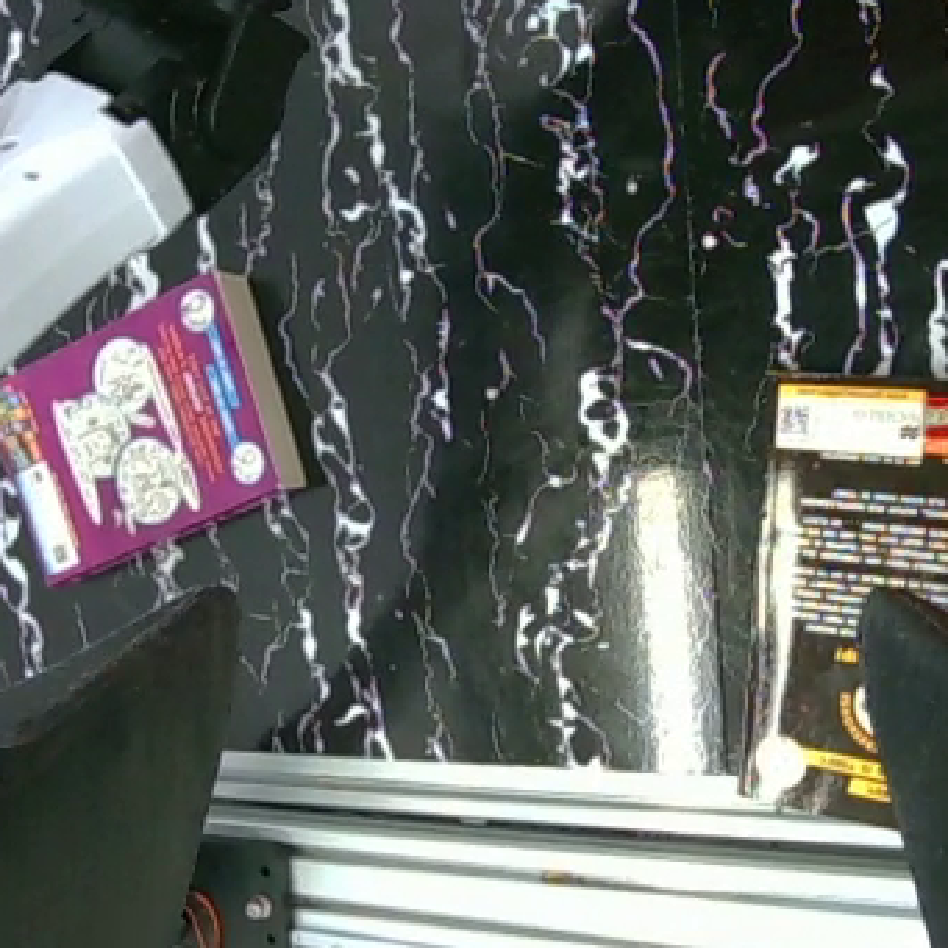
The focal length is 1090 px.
If a divider is placed between the black book at column 927, row 490 and the purple-backed book at column 143, row 435, on which side of it in the image does the black book at column 927, row 490 end up, right or left?
right
To swap the black book at column 927, row 490 and the purple-backed book at column 143, row 435, which way should someone at the camera slide the black book at column 927, row 490, left or right?
left
